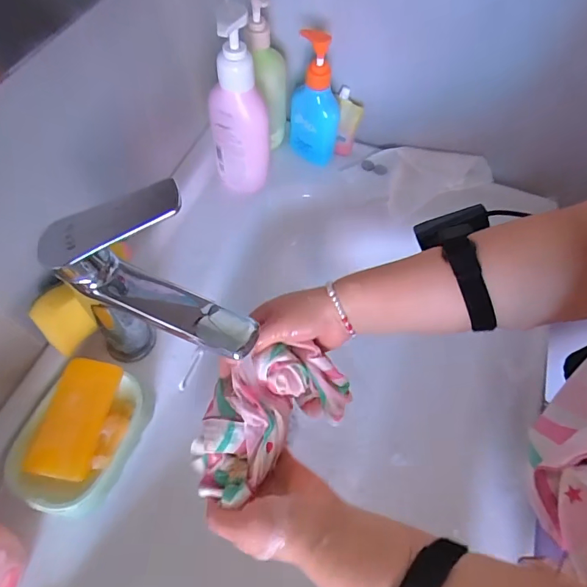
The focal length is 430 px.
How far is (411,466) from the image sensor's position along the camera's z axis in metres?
0.509

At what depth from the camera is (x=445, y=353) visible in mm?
569

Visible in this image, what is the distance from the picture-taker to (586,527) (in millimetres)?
299

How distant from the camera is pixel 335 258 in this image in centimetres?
63.5

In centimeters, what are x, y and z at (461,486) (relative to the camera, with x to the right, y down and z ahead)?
(18.7, 21.4, 47.2)

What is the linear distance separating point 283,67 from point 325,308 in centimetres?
35.5

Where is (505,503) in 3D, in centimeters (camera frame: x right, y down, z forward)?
(20.7, 20.6, 41.4)

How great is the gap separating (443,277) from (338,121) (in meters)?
0.317

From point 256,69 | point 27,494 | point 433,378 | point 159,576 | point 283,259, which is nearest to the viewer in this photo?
point 27,494

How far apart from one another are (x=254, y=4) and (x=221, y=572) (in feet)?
2.065

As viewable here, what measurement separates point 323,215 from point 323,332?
237 mm

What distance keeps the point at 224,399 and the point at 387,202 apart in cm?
35.4

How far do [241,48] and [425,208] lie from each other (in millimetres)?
323

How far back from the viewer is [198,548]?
1.581ft

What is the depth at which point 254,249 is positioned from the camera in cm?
61.7

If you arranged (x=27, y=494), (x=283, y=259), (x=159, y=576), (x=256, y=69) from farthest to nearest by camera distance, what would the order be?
(x=283, y=259) → (x=256, y=69) → (x=159, y=576) → (x=27, y=494)

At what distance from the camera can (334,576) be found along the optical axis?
1.026 ft

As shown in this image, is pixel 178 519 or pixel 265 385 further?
pixel 178 519

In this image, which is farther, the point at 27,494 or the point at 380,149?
the point at 380,149

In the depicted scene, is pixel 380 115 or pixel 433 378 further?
pixel 380 115

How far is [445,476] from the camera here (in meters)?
0.487

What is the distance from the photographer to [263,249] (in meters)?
0.619

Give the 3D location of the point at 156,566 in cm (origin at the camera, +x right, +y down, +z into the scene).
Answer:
(-14.6, 29.3, 45.9)
